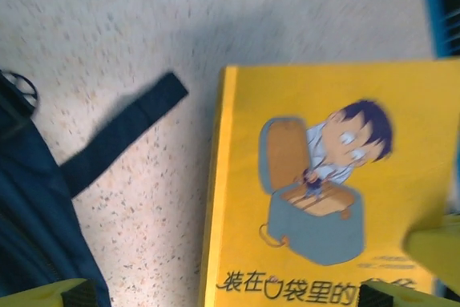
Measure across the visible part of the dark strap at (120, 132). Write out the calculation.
Actual span ~ 2.2 cm
Opposite edges: (110, 121), (130, 144)
Span in pixels = sqrt((130 - 110)**2 + (144 - 121)**2) = 30 px
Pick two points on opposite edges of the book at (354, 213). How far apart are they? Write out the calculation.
Actual span ~ 14.5 cm
Opposite edges: (208, 200), (440, 221)
Span in pixels = sqrt((440 - 208)**2 + (221 - 200)**2) = 233 px
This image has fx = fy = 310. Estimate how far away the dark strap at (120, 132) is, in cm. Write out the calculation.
Depth = focal length * actual span / span in pixels = 310 * 2.2 / 30 = 22.7 cm
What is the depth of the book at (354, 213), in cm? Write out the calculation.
Depth = focal length * actual span / span in pixels = 310 * 14.5 / 233 = 19.3 cm
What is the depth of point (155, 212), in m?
0.25
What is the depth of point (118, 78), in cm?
24.4
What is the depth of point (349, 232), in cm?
19.7
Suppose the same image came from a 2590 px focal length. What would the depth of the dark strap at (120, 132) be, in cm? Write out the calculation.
Depth = focal length * actual span / span in pixels = 2590 * 2.2 / 30 = 189.9 cm
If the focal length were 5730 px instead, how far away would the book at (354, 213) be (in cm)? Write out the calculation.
Depth = focal length * actual span / span in pixels = 5730 * 14.5 / 233 = 356.6 cm
